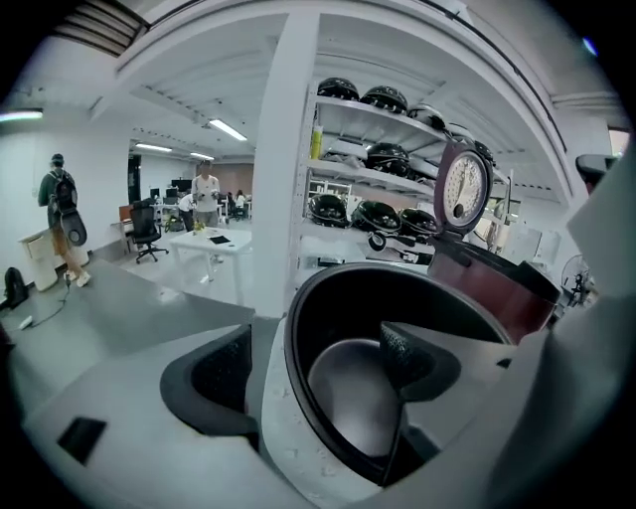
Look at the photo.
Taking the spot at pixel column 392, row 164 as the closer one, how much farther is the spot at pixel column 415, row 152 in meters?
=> 0.377 m.
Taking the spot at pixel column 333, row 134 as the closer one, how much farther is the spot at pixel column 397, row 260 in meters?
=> 0.598 m.
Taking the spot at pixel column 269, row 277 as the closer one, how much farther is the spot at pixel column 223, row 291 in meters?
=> 0.959 m.
